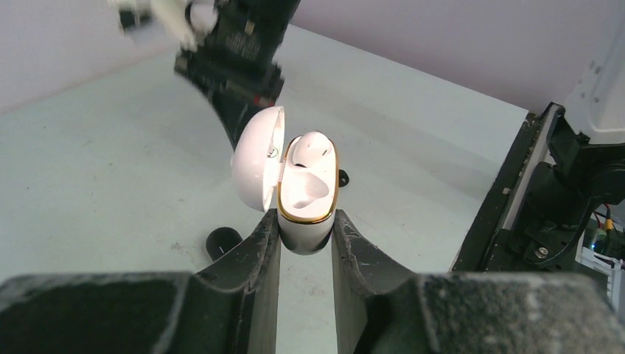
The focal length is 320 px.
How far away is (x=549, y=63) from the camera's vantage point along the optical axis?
58.9cm

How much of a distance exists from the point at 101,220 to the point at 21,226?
0.090 metres

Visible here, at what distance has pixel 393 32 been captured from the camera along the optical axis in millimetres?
726

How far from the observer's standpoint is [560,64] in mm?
579

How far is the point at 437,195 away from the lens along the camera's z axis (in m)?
0.446

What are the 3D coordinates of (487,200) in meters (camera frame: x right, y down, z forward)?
(0.246, 0.033, 0.448)

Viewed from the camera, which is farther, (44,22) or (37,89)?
(37,89)

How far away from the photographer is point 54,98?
56.1cm

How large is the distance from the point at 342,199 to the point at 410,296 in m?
0.392

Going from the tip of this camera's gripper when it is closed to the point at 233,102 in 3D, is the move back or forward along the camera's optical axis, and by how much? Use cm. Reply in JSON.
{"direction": "forward", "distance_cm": 16.4}

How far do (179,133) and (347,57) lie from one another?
1.363ft

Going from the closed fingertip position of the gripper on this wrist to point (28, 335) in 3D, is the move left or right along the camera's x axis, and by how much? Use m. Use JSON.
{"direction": "left", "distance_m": 0.025}

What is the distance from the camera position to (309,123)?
1.788 ft

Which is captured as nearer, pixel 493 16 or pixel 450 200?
pixel 450 200

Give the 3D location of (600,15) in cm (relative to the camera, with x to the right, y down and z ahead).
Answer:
(46.5, -26.5, 51.3)

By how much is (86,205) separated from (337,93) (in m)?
0.447

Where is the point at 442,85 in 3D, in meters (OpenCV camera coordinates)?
(0.266, -0.193, 0.657)

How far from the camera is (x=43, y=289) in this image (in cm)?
3.3

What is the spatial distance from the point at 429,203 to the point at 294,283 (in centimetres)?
21.6

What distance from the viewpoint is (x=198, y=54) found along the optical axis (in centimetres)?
28.4

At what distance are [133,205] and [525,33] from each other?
2.360 feet

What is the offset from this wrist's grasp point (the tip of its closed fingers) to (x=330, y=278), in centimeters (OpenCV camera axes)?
(2.0, 9.4, 20.4)

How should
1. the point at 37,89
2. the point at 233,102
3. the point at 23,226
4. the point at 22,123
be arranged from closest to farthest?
the point at 233,102
the point at 23,226
the point at 22,123
the point at 37,89

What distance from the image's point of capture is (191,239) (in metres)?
0.379

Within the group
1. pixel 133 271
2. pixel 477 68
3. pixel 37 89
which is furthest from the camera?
pixel 477 68

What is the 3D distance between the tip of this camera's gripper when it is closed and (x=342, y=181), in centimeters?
30.1
